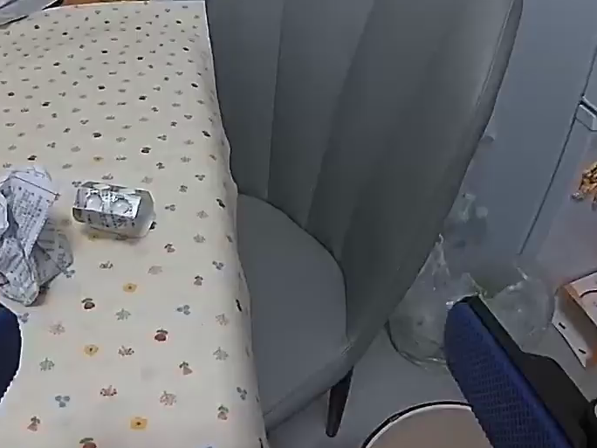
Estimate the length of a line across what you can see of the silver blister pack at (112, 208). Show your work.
Actual span ≈ 3.2 cm
Edges: (108, 236), (117, 185)
Span in pixels = √((117 - 108)² + (236 - 185)²) = 52 px
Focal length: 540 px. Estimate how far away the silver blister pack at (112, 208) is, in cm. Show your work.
Depth = focal length · actual span / span in pixels = 540 · 3.2 / 52 = 33.2 cm
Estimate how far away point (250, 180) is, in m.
0.83
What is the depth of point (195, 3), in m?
0.68
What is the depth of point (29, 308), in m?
0.28
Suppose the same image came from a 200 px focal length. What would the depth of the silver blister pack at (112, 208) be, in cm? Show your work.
Depth = focal length · actual span / span in pixels = 200 · 3.2 / 52 = 12.3 cm
